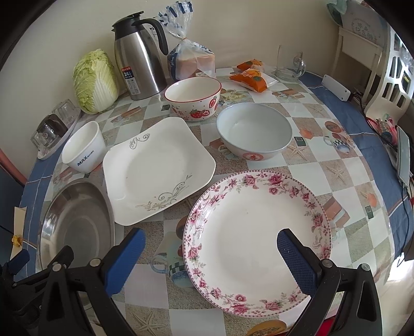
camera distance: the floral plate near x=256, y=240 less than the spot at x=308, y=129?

Yes.

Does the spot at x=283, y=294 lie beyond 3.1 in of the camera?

Yes.

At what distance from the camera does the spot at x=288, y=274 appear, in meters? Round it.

0.15 m.

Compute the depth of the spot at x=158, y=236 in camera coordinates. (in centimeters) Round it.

20 cm.

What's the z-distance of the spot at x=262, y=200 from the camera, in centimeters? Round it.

20 cm.

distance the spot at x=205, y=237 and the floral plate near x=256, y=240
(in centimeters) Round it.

6 cm.

